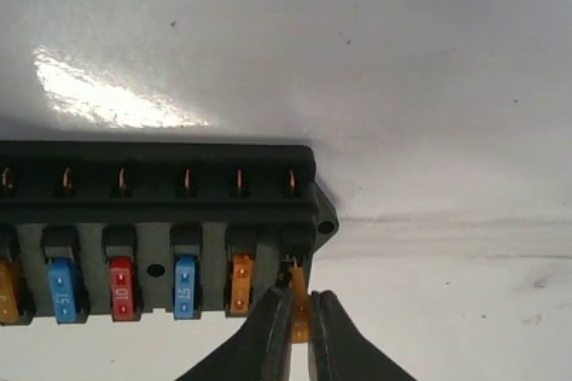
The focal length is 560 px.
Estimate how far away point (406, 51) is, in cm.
16.0
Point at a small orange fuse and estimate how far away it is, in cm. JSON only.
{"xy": [0, 273], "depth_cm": 14.5}
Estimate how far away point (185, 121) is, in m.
0.165
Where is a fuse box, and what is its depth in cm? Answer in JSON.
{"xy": [124, 231], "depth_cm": 15.0}
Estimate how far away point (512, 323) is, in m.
0.247
